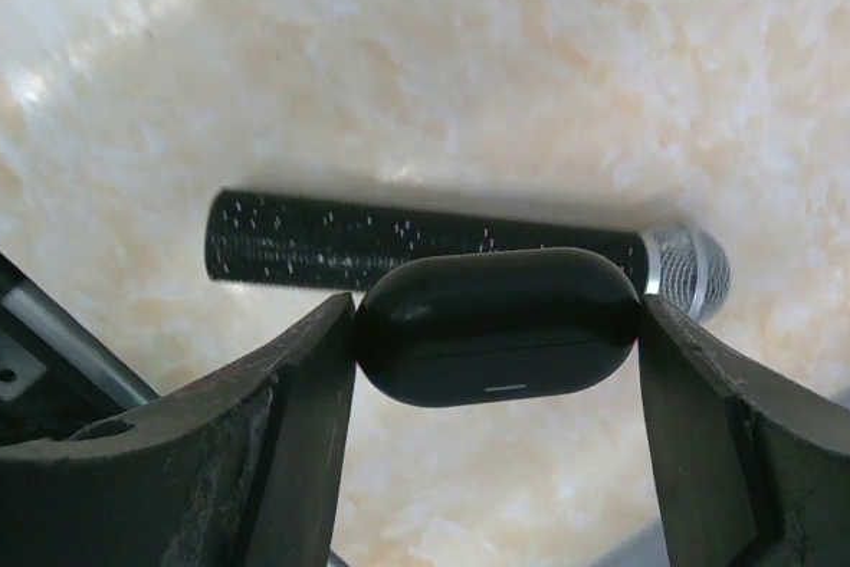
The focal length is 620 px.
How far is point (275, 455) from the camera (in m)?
0.087
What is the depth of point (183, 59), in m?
0.249
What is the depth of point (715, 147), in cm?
31.5
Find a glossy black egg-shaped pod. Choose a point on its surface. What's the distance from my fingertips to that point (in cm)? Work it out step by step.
Where the fingertips would meet: pixel (501, 312), depth: about 14.9 cm
Glossy black egg-shaped pod: pixel (494, 325), depth: about 12.9 cm
Ahead = object depth - fingertip depth = 12.9 - 14.9 = -2.0 cm
Right of the fingertips: about -0.1 cm
Down from the fingertips: about 0.0 cm
Total distance = sqrt(ahead^2 + right^2 + down^2) = sqrt((-2.0)^2 + (-0.1)^2 + 0.0^2) = 2.0 cm
